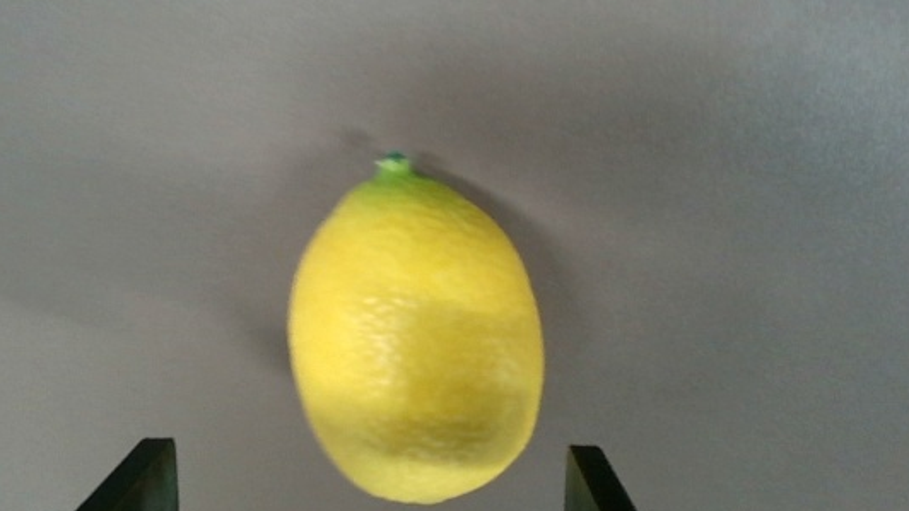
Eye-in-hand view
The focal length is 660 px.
- the lemon at (416, 332) side relative to gripper (left/right): right
- Tool tip up/down in camera frame to the lemon at (416, 332): up
- measured depth of the lemon at (416, 332): 15.0cm
